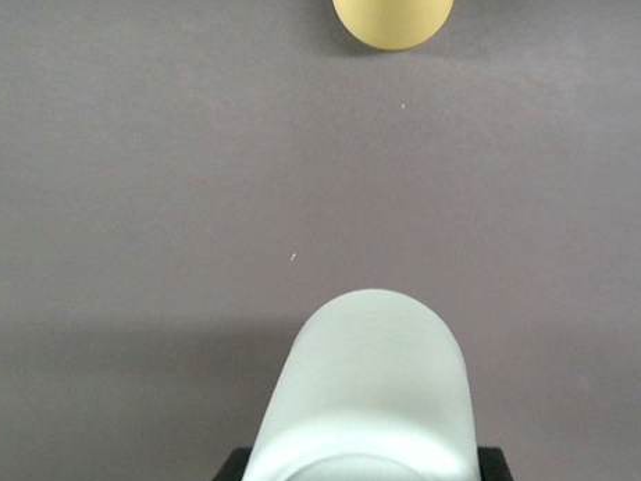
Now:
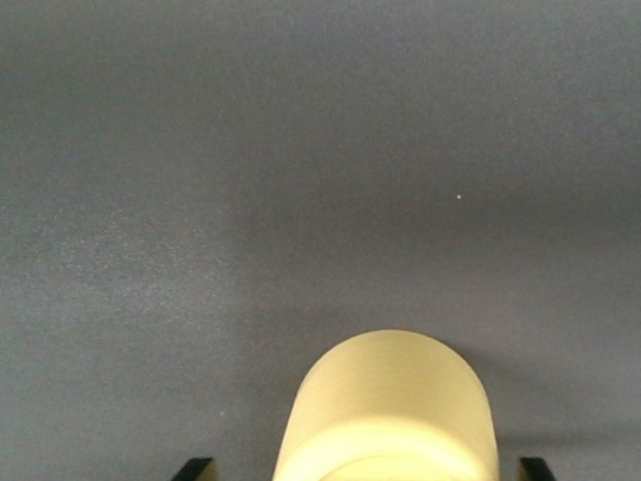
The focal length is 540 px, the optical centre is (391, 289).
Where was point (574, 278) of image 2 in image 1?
out of view
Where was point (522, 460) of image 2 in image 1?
on the gripper
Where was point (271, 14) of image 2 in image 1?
out of view
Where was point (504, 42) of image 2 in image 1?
out of view
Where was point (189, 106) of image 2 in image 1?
out of view
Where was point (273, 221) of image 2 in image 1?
out of view
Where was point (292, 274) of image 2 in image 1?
out of view
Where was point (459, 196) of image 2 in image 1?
out of view
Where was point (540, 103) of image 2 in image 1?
out of view
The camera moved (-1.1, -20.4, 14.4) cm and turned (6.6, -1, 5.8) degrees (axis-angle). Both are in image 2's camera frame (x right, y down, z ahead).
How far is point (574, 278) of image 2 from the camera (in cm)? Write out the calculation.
Match in image 1: out of view, so can't triangulate
Depth ~ 20.2 cm
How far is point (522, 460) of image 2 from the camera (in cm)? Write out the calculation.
Match in image 1: it moves with the camera, so can't triangulate
Depth ~ 14.8 cm
